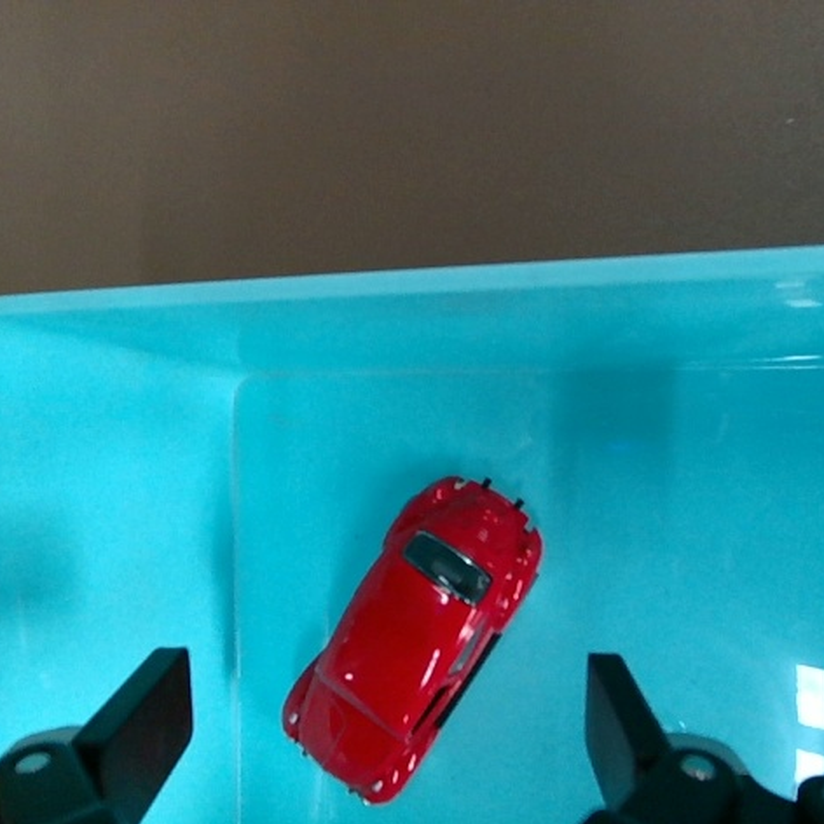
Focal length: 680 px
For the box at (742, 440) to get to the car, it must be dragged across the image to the left.
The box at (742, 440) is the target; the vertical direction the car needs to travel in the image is up.
